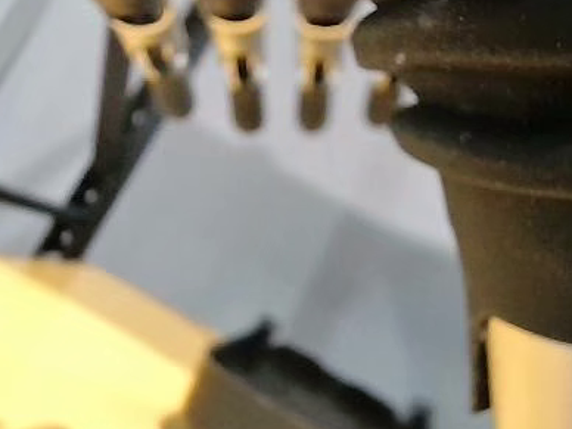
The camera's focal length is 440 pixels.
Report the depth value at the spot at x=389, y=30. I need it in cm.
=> Approximately 6.0 cm.
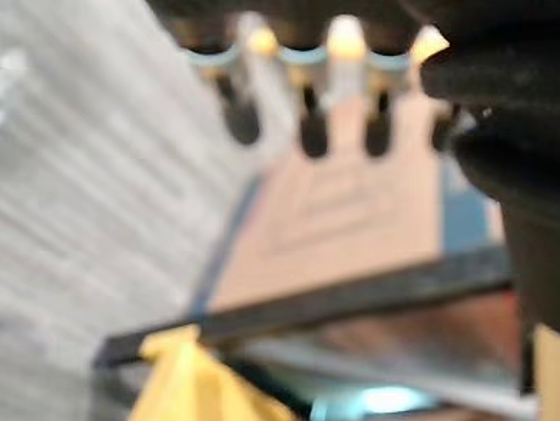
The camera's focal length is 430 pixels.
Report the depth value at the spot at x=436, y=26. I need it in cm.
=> Approximately 7.1 cm.
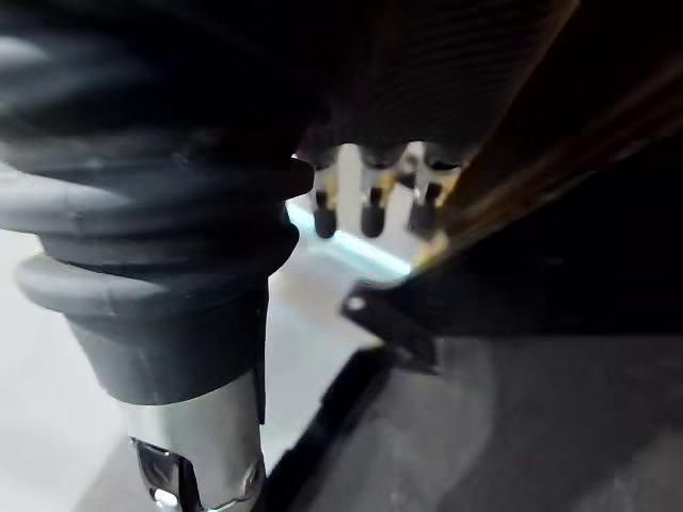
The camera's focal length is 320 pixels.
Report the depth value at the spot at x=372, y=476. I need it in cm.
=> Approximately 12.2 cm.
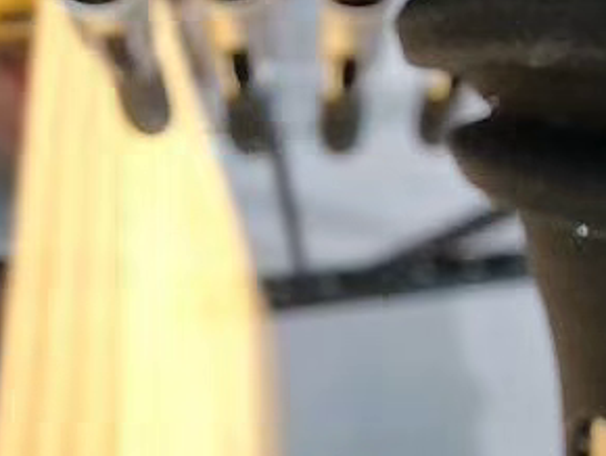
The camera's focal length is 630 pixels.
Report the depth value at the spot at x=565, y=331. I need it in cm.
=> Approximately 6.7 cm.
